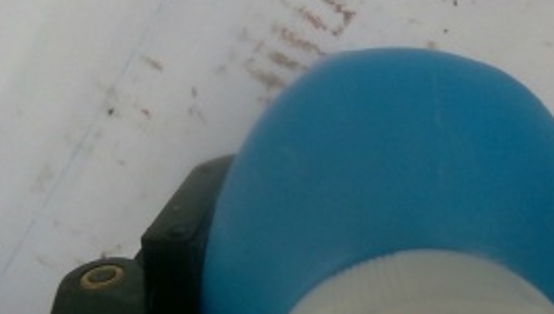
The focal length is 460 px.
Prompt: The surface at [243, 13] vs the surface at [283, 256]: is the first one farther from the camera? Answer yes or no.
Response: Yes.

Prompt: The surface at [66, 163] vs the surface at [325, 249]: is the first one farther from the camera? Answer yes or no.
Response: Yes.

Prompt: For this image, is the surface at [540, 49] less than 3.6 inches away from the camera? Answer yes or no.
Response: No.

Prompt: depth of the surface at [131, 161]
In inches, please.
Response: 9.2 inches.

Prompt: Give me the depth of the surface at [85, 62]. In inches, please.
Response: 8.9 inches.

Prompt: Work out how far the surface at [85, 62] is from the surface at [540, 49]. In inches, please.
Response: 8.6 inches.

